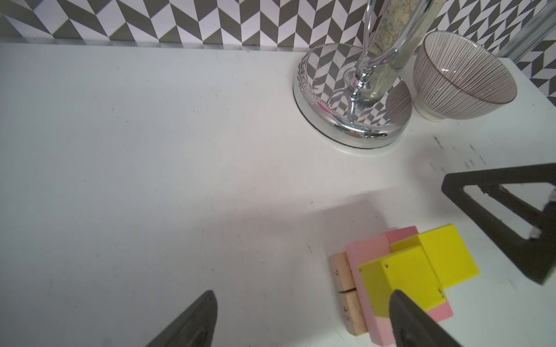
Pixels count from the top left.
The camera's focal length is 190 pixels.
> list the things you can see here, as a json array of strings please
["yellow, pink and wood-coloured blocks", "striped bowl", "shiny round metal base", "white tabletop", "black and white patterned backdrop", "black gripper parts"]
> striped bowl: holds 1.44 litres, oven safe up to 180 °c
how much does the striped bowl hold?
the striped bowl holds 1.44 litres.
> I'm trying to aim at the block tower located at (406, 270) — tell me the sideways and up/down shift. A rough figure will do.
0.06 m to the right, 0.00 m up
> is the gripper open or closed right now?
it looks open
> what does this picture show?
a white table with a cluster of yellow, pink and wood-coloured blocks near a gripper, and a striped bowl and a shiny metal stand towards the back by a geometric patterned backdrop.
